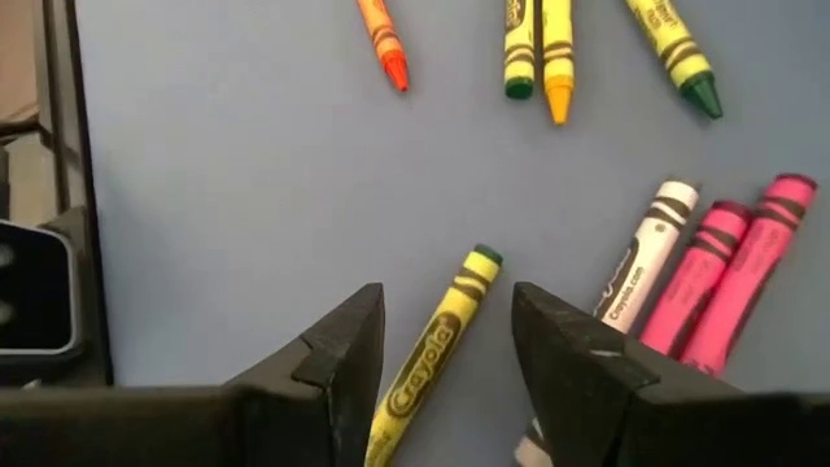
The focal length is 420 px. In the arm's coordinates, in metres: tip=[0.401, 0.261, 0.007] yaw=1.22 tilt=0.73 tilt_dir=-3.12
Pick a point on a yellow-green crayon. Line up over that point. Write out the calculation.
Yellow-green crayon: at (431, 350)
Going straight down, the gripper lands at: (452, 303)
Offset right in the picture ~ -0.005 m
Offset up in the picture ~ -0.012 m
Picture right, in the arm's axes = (cos(yaw), sin(yaw)) = (cos(1.22), sin(1.22)) = (0.344, 0.939)
Picture up, in the arm's axes = (-sin(yaw), cos(yaw)) = (-0.939, 0.344)
Move = offset right * picture right + offset up * picture up = -0.005 * (0.344, 0.939) + (-0.012) * (-0.939, 0.344) = (0.010, -0.009) m
Target = tip + move = (0.401, 0.261) + (0.010, -0.009) = (0.411, 0.252) m
Distance to move = sqrt(0.010**2 + (-0.009)**2) = 0.013 m
Lined up to begin with (within 0.02 m)? 0.013 < 0.02, so yes
